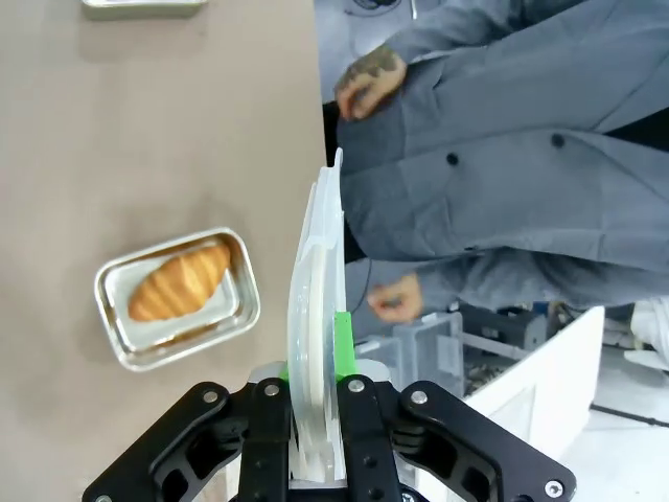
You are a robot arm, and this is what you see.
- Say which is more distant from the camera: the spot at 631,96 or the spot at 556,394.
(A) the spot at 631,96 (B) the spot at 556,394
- (B)
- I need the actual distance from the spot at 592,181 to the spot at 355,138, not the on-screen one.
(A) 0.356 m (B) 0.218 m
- (A)
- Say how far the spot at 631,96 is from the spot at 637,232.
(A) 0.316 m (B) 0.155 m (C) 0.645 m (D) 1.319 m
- (B)
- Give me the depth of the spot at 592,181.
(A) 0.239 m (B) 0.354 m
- (B)
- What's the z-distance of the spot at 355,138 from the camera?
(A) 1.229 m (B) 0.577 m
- (B)
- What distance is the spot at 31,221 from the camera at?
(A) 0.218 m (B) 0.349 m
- (B)
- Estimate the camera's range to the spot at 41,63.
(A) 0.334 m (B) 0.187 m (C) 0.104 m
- (A)
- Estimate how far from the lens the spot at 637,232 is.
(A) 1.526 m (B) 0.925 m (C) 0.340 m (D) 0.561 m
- (C)
